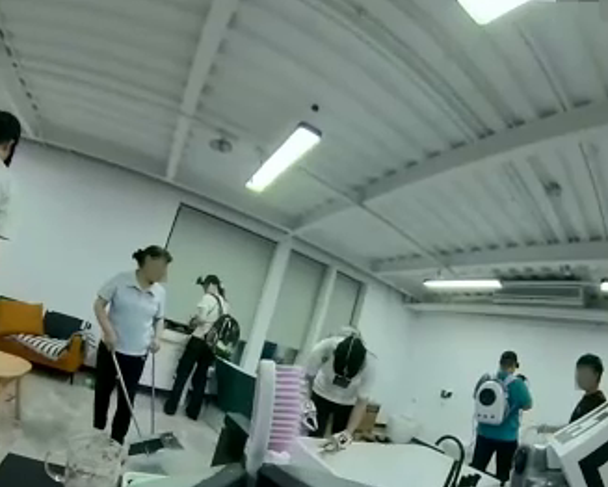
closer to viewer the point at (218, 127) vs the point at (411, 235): the point at (218, 127)
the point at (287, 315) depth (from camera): 4.28 m
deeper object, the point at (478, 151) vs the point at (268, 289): the point at (268, 289)
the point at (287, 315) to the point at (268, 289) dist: 0.55 m
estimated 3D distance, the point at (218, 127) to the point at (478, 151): 2.09 m
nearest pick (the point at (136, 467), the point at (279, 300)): the point at (136, 467)
